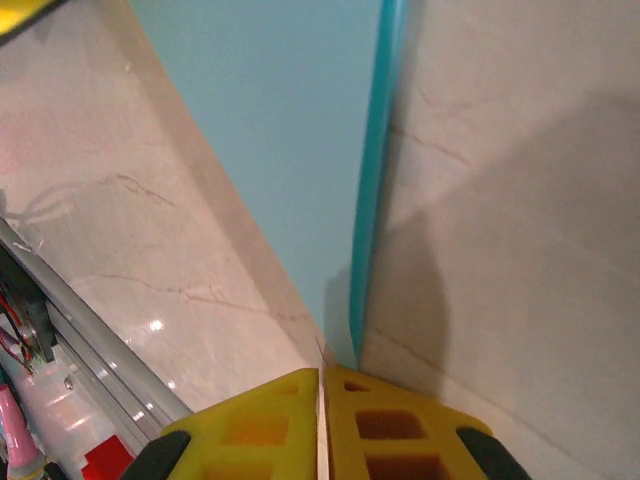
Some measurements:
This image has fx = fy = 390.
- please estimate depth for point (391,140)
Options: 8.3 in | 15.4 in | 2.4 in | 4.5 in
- 2.4 in
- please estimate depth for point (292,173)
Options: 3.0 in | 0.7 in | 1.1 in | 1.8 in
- 3.0 in
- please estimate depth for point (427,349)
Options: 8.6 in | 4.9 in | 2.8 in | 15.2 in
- 2.8 in
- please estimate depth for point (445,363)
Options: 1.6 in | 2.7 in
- 2.7 in
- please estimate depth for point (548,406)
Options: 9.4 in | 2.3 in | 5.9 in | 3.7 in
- 2.3 in
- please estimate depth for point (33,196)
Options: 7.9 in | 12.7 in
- 7.9 in
